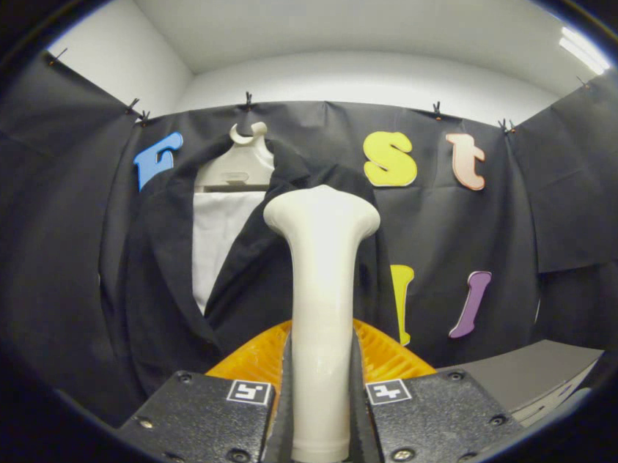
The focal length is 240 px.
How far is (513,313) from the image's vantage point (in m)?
0.608

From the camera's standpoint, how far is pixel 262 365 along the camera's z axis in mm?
87

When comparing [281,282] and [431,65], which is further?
[431,65]

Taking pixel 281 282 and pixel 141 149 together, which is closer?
pixel 281 282

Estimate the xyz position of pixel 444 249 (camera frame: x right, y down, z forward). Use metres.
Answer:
(0.441, 0.071, 0.681)

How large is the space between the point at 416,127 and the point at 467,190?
349 mm

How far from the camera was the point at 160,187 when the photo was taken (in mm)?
305

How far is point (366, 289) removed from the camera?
277 mm

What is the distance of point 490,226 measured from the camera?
0.693 meters

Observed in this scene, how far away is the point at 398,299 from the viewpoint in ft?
2.120

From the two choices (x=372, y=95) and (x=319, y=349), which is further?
(x=372, y=95)

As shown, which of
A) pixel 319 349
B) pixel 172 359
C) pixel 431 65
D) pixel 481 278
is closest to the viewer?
pixel 319 349

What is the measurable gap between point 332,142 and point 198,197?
2.035 feet

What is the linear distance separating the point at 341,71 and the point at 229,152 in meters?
1.633

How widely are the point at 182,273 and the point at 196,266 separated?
0.025 meters

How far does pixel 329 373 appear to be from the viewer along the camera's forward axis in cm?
9.0

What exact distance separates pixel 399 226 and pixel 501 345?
74.9cm

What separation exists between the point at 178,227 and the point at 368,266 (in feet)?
0.846

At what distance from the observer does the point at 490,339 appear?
0.618m

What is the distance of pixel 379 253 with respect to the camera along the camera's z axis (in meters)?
0.308

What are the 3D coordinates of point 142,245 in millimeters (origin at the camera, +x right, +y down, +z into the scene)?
(-244, 26, 281)

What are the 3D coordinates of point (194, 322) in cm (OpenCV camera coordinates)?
(-13.9, 12.6, 24.0)

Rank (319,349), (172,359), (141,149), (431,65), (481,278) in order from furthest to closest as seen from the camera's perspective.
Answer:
(431,65)
(141,149)
(481,278)
(172,359)
(319,349)
